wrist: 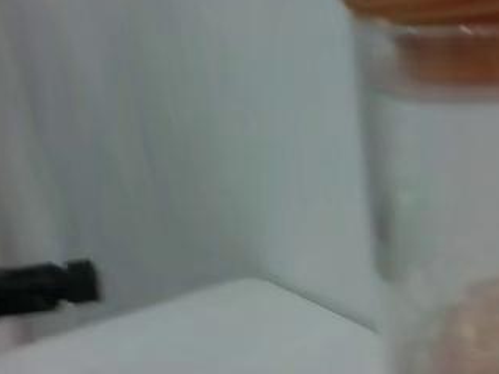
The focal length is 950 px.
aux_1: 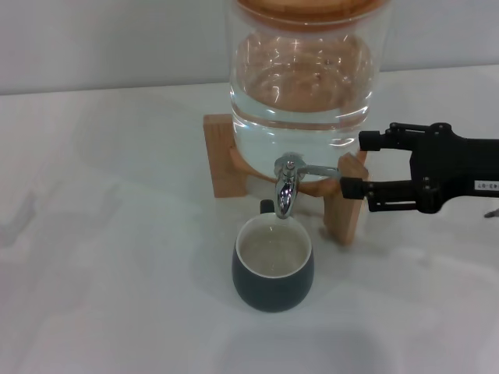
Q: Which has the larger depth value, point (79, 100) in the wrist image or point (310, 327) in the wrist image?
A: Point (79, 100) in the wrist image.
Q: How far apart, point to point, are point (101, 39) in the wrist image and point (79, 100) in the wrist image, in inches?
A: 5.0 inches.
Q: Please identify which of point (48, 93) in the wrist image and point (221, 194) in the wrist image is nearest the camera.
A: Point (221, 194) in the wrist image.
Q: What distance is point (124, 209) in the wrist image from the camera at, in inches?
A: 48.2 inches.
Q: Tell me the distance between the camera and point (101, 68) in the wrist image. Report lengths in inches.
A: 46.1 inches.
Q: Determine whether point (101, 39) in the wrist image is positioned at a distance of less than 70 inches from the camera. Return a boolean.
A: True
